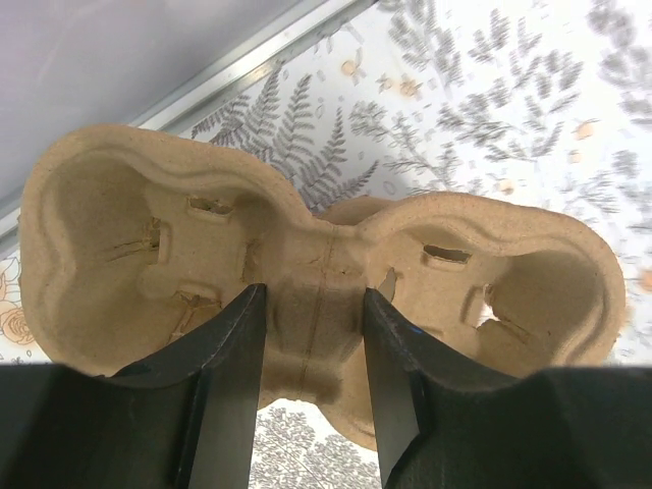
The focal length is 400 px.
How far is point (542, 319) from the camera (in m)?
0.156
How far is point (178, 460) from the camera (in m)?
0.060
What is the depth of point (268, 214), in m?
0.143
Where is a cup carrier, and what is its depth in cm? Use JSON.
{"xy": [102, 234], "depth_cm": 15.2}
